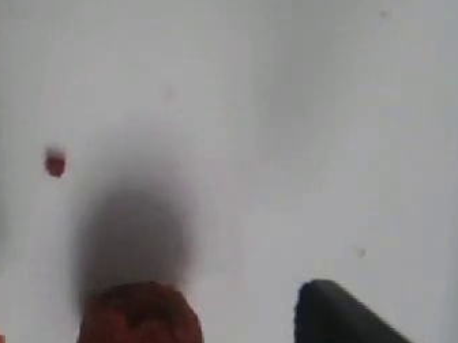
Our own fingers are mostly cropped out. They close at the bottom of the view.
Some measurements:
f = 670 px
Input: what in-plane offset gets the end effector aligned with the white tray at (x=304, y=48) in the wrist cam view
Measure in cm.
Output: 3.4 cm to the right / 4.4 cm up.
